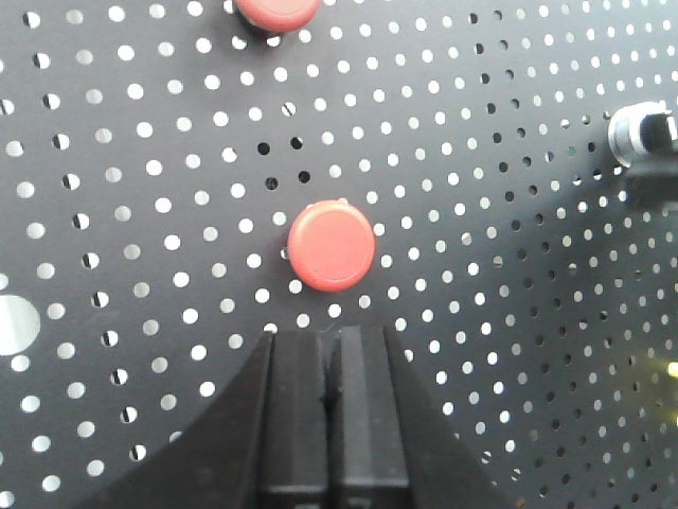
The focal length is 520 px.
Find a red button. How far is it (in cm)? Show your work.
Position in the image: (331, 243)
Edges: (318, 203), (344, 288)
Size in pixels = sqrt((344 - 318)^2 + (288 - 203)^2) = 89 px
Real size: about 3.8 cm
Depth = focal length * real size / size in pixels = 520 * 3.8 / 89 = 22.2 cm
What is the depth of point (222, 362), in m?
0.221
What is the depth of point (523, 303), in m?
0.278
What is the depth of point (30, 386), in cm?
19.6
